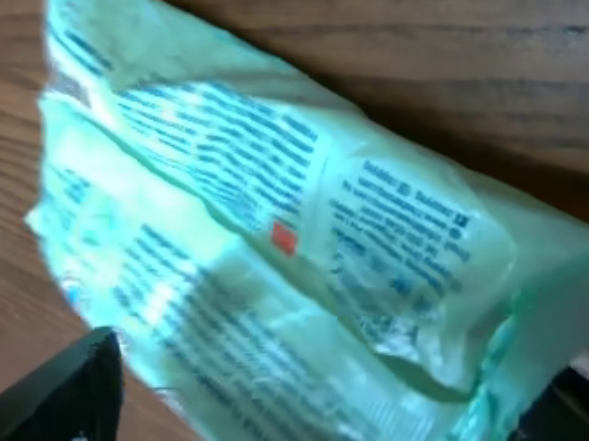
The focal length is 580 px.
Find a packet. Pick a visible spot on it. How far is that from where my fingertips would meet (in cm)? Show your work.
Where the fingertips would meet: pixel (302, 362), depth: about 9.5 cm
Packet: pixel (350, 297), depth: about 9.4 cm
Forward = object depth - fingertip depth = 9.4 - 9.5 = -0.1 cm
Right of the fingertips: about 0.8 cm
Down from the fingertips: about -1.1 cm
Distance = sqrt(forward^2 + right^2 + down^2) = sqrt((-0.1)^2 + 0.8^2 + (-1.1)^2) = 1.4 cm
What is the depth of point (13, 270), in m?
0.21
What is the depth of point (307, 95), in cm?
9.9
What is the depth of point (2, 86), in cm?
17.6
